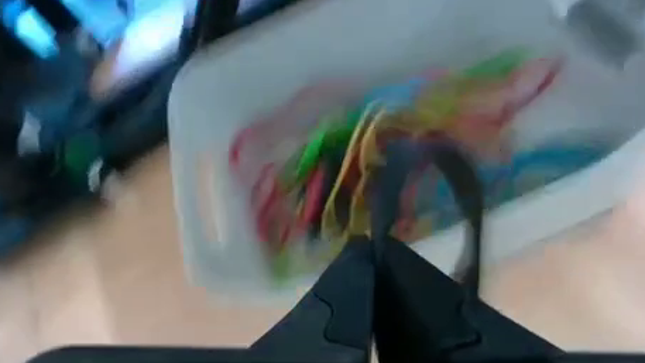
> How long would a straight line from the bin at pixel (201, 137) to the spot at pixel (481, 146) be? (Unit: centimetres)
~15.1 centimetres
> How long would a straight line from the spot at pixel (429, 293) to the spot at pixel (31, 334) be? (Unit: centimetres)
~31.3 centimetres
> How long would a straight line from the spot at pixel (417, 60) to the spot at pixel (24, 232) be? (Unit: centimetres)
~28.9 centimetres
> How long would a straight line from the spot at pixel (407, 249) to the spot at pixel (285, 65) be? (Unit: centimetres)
~17.3 centimetres
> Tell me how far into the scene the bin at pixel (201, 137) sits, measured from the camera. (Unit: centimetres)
~24.4 centimetres
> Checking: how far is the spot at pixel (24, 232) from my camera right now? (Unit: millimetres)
~318 millimetres
